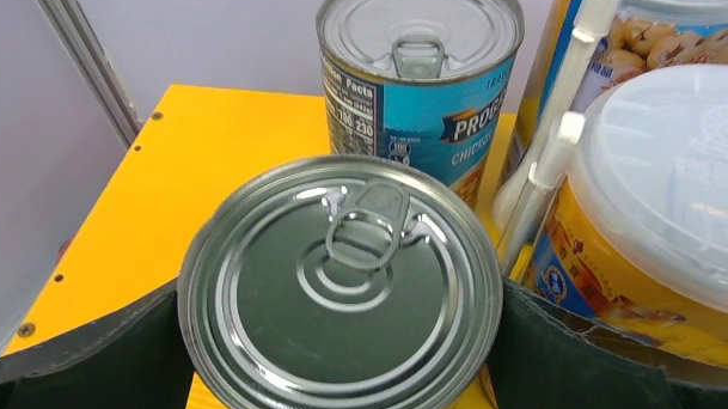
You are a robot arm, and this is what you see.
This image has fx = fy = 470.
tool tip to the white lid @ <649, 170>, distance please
Something like 89 mm.

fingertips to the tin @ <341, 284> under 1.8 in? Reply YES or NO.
YES

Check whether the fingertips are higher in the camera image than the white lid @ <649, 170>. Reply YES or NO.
NO.

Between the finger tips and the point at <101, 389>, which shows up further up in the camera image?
The finger tips are further up in the camera image.

